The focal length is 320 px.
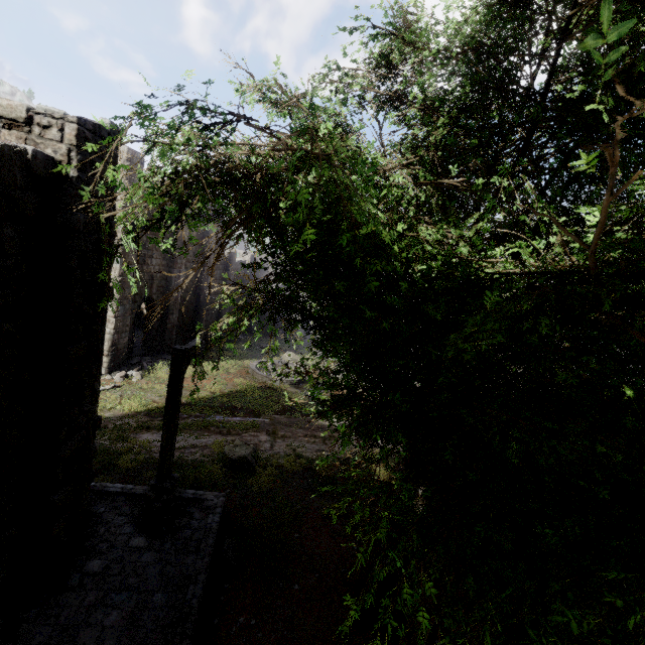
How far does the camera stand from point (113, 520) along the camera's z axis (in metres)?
8.34

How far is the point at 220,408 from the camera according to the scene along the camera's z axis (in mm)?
16547

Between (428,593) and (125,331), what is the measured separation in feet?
68.6

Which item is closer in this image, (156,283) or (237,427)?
(237,427)

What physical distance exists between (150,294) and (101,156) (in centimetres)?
1690

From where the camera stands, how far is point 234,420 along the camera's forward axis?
15.6 metres

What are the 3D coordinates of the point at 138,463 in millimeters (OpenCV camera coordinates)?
(-6643, 5078, 11648)

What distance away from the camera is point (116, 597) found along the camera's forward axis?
6.63 m

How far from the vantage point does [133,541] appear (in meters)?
7.84

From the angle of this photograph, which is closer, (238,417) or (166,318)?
(238,417)

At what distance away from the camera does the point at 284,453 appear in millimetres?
13695

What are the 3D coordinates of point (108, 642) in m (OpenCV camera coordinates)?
(-3.91, 5.84, 5.89)

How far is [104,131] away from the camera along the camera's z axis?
228 inches

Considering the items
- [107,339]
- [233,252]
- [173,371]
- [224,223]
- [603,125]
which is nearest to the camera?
[224,223]

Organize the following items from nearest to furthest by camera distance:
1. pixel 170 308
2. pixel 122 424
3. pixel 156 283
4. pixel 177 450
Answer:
1. pixel 177 450
2. pixel 122 424
3. pixel 156 283
4. pixel 170 308

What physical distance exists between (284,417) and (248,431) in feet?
7.98

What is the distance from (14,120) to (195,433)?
12056mm

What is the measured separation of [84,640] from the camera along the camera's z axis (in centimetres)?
585

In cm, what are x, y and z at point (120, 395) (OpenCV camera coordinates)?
(-1022, 370, 1631)

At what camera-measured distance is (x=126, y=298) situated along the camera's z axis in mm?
18547

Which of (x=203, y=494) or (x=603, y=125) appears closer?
(x=603, y=125)

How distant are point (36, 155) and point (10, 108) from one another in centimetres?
94

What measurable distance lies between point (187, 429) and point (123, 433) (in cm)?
244
